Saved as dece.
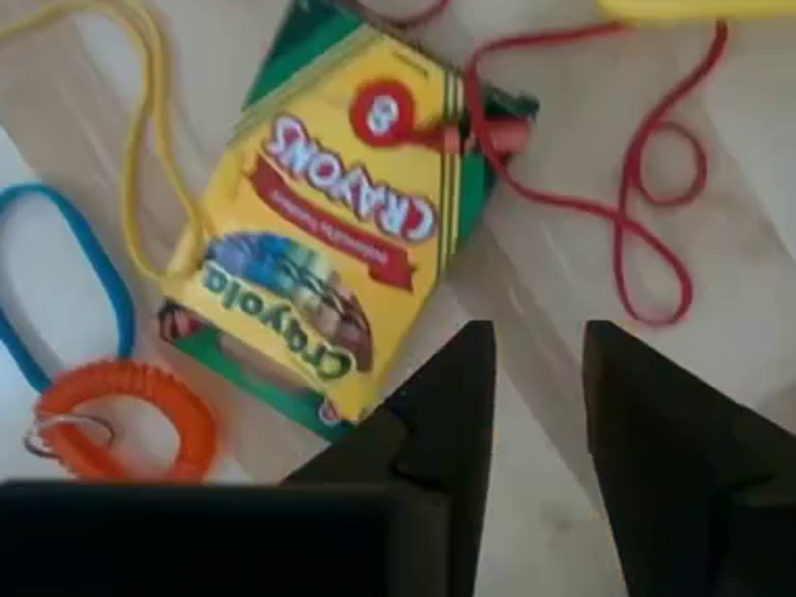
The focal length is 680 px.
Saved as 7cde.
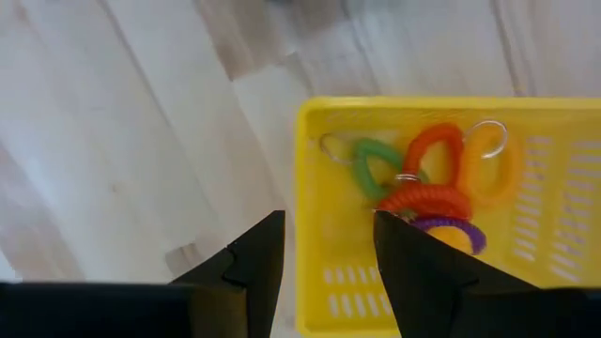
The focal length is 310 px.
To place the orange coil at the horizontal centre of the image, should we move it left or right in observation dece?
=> right
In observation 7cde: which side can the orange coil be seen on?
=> right
